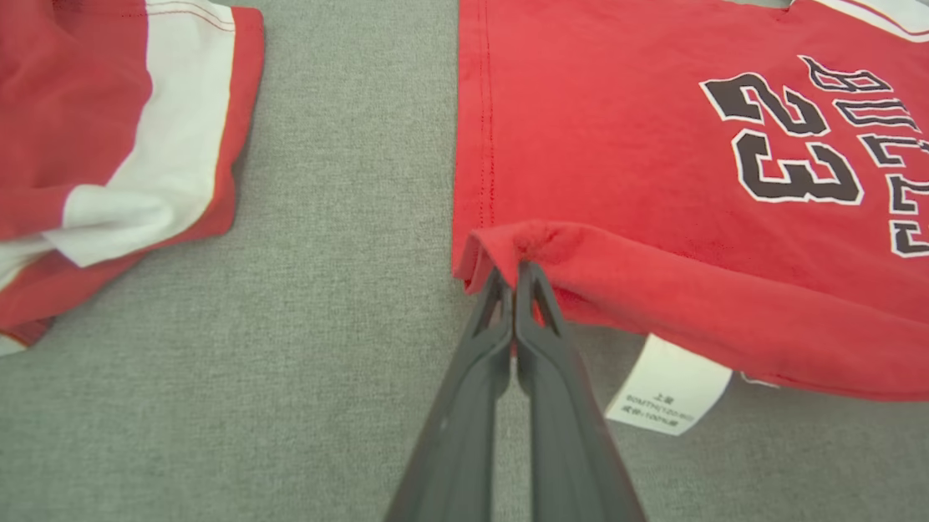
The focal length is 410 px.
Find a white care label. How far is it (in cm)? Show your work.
Pixel: (672, 388)
Edges: (628, 375), (707, 411)
Apparent size = √((707 - 628)² + (411 - 375)²) = 87 px
Real size ≈ 2.5 cm
Distance from the camera = focal length × real size / apparent size = 410 × 2.5 / 87 = 11.8 cm
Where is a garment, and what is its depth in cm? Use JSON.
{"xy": [754, 167], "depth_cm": 20.4}
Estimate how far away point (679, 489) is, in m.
0.146
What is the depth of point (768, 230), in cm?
18.6
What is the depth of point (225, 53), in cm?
20.2
